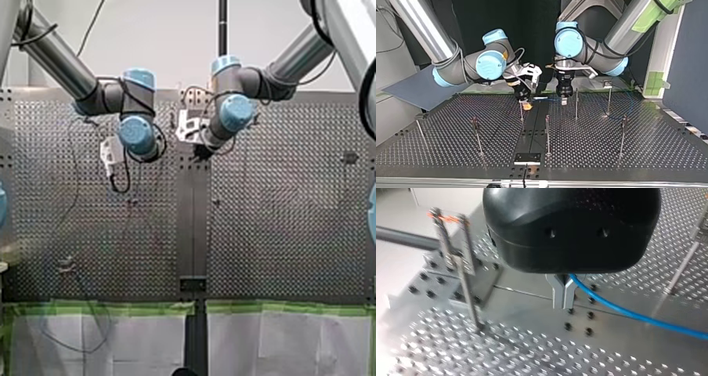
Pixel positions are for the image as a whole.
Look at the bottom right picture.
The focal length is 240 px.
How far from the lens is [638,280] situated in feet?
1.39

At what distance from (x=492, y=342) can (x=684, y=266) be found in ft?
1.01

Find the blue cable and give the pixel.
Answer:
(630,315)

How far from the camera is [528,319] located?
1.133 feet

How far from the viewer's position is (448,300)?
1.179 ft

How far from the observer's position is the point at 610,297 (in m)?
0.39

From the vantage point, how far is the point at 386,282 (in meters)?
1.32

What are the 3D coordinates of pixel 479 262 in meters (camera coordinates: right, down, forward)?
(-0.113, -0.044, 0.417)

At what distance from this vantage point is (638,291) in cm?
40.2

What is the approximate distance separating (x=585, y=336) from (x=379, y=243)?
1.68 metres

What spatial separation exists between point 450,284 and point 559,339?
195 mm

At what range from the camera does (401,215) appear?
176.4cm

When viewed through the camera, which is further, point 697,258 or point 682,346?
point 697,258

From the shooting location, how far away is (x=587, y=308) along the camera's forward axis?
0.37 meters

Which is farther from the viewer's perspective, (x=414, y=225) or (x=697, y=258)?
(x=414, y=225)

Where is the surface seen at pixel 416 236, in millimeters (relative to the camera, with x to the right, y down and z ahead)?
(-267, -106, 504)

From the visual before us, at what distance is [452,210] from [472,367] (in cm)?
175.9

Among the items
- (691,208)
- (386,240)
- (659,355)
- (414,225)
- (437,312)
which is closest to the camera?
(659,355)
